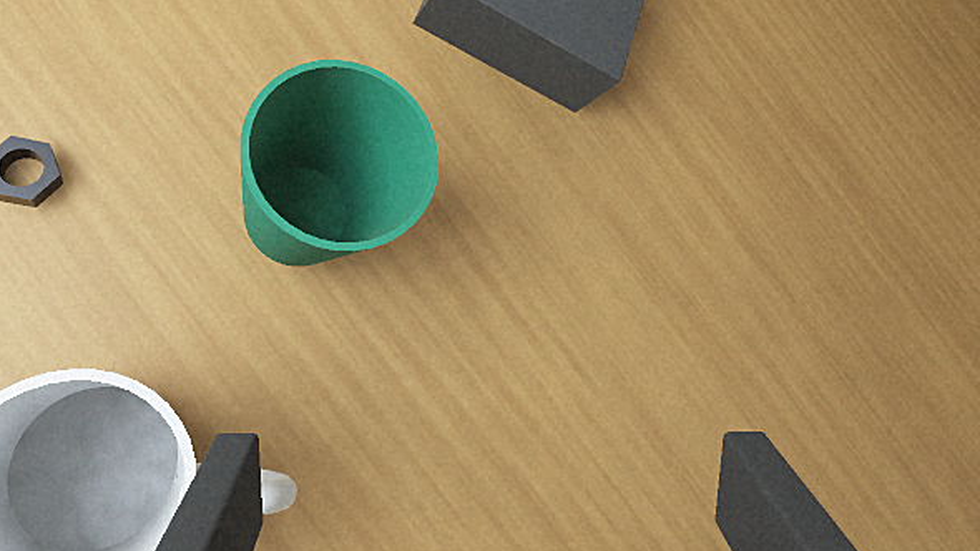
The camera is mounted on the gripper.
If I wanted my jaws lined up with the mug seen at (62, 478), how far would I slide sideways in centimeters? Positive means right. -15.7
how much further forward from the jaw tips to the cup seen at (334, 163)
In centimeters, please. 22.2
How far are the fingers' ends from the nut seen at (14, 153) in centimeters? 26.7
In the end effector frame, what up/down move lines me up with the mug seen at (62, 478) in centimeters? Positive means down. +9.7
Sideways adjustment for the cup seen at (334, 163) in centimeters? Use signs: + is right. -5.9
Find: distance between gripper tips and the point at (40, 198). In centimeters, please. 25.6
Need the left-right offset of the point at (100, 176) wrt the fingertips. In centimeters, please. Count right as positive. -16.1
Robot self-check: advance 20 centimeters in gripper direction; still short of the mug seen at (62, 478)? no
